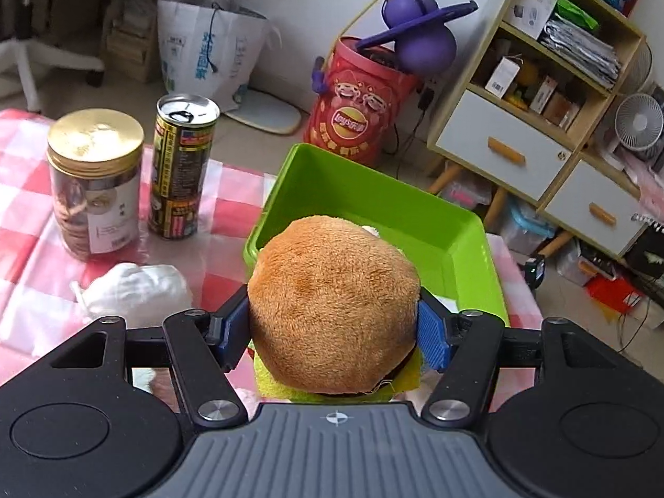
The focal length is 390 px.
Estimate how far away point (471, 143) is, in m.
1.005
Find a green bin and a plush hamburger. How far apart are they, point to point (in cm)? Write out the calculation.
Green bin: at (280, 191), depth ≈ 36.9 cm
Plush hamburger: at (332, 301), depth ≈ 11.4 cm
Gap across the image ≈ 6.6 cm
Depth gap = 36.9 - 11.4 = 25.5 cm
Total distance = sqrt(gap across the image^2 + depth gap^2) = sqrt(6.6^2 + 25.5^2) = 26.3 cm
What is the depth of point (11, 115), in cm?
36.9
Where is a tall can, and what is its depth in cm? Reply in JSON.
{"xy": [183, 165], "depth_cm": 30.0}
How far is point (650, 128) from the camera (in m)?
0.911
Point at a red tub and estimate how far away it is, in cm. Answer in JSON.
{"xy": [358, 108], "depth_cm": 106.0}
